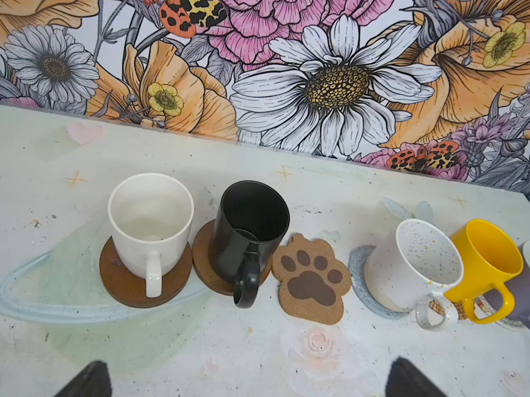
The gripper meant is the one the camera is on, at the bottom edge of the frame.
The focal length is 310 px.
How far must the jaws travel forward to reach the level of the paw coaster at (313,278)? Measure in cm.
About 28.3 cm.
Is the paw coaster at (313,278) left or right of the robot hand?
Right.
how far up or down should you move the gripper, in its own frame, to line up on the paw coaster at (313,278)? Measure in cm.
19.8 cm down.
